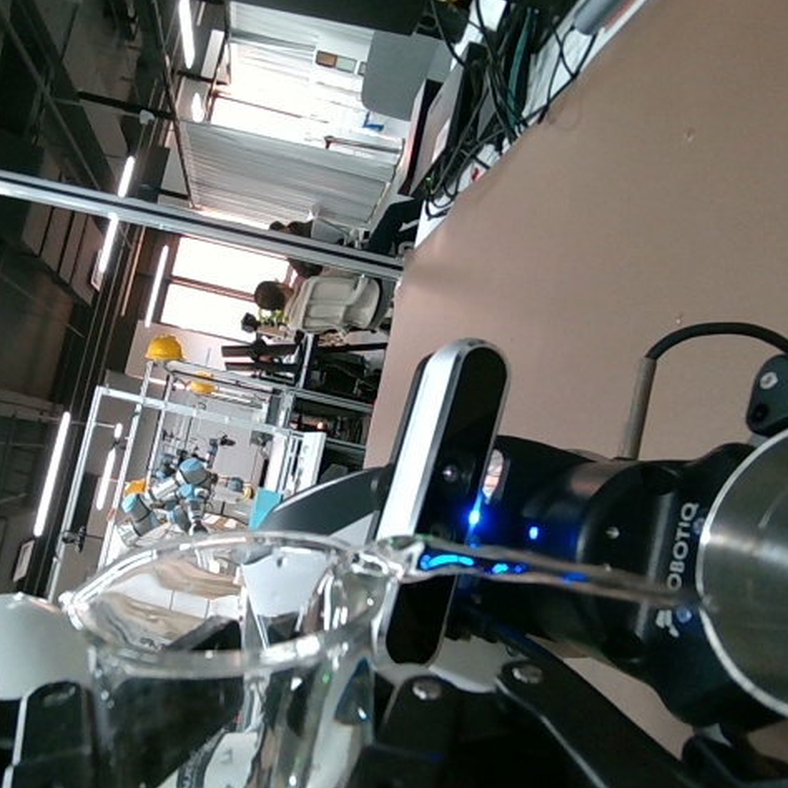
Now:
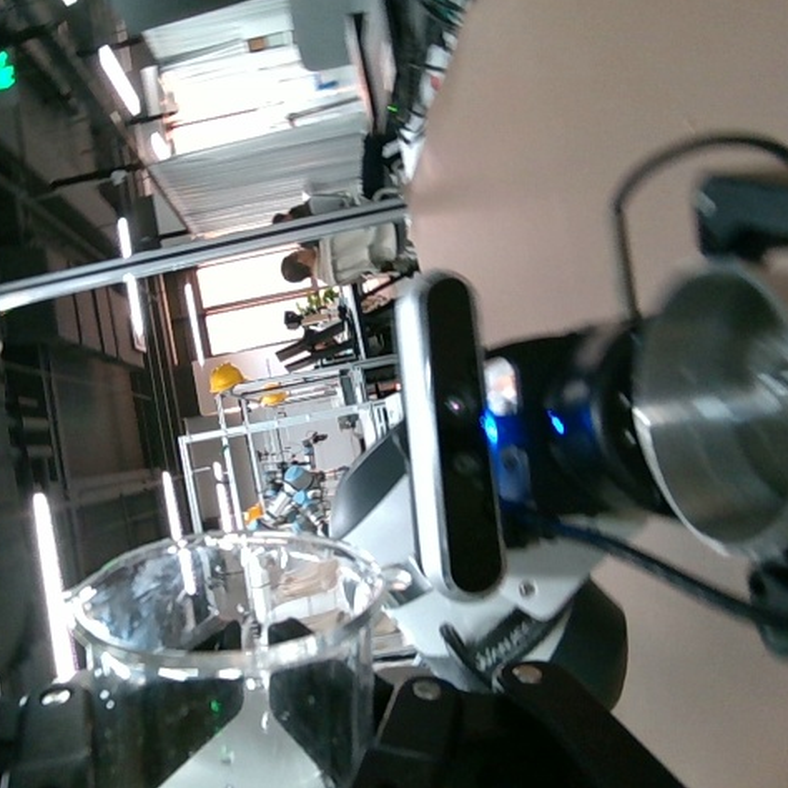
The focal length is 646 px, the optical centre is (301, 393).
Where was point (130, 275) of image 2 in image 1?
[116, 214]
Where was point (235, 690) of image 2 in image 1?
moved
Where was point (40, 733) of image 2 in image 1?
on the gripper
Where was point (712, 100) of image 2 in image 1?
[703, 305]
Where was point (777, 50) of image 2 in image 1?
[768, 290]
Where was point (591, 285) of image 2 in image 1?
[537, 412]
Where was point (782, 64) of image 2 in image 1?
[767, 303]
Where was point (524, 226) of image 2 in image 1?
[501, 336]
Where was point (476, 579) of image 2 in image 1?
moved
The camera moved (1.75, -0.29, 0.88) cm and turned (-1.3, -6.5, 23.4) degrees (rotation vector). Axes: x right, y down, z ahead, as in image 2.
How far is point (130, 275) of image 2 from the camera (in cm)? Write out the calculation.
Same point in image 1: (116, 214)
Lens distortion: small
With the camera's turn undone = (116, 214) rotated by (1.3, 6.5, -23.4) degrees = (134, 276)
Parallax in x = 134 - 130 = 4 px, too small to triangulate
Estimated depth ≈ 136.5 cm
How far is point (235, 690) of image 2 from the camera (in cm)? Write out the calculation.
Same point in image 1: it moved, so can't triangulate
Estimated depth ≈ 9.8 cm
